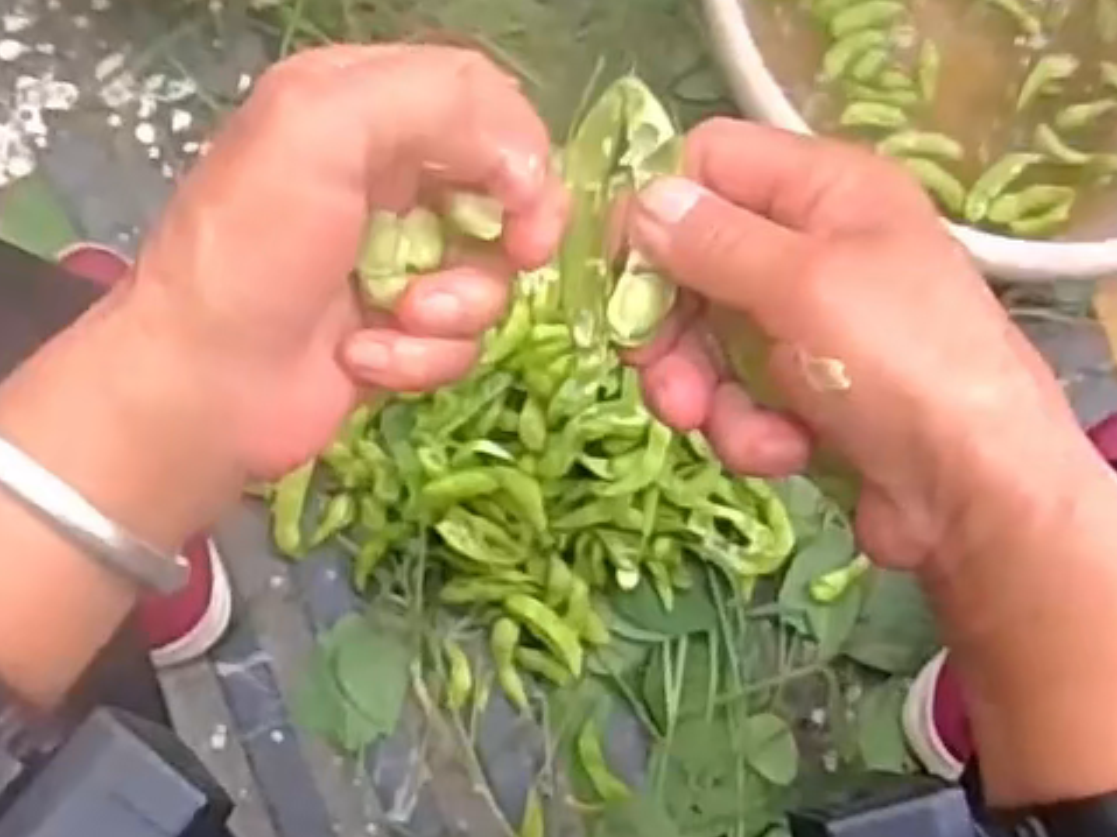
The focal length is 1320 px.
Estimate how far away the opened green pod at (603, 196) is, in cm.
30.8
